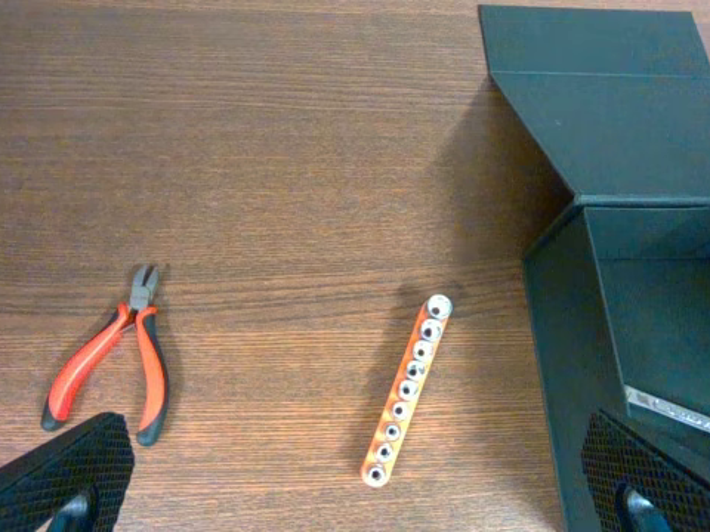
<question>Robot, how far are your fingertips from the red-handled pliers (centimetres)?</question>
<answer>~24.4 cm</answer>
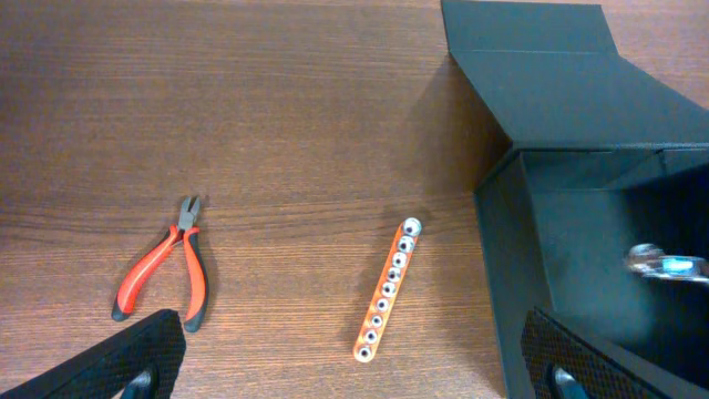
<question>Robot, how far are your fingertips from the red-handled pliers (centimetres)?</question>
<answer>~24.7 cm</answer>
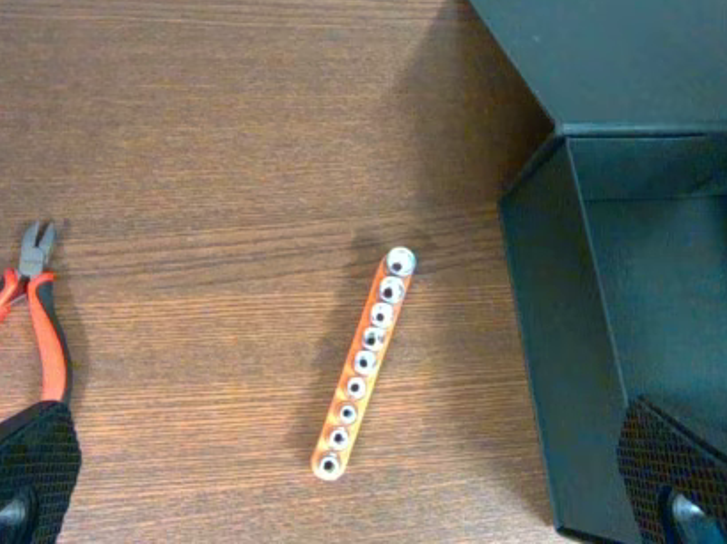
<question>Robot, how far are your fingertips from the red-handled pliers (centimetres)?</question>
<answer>~25.2 cm</answer>
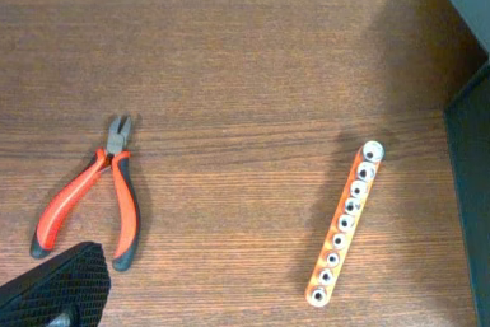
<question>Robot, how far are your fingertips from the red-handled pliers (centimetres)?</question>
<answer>~24.6 cm</answer>
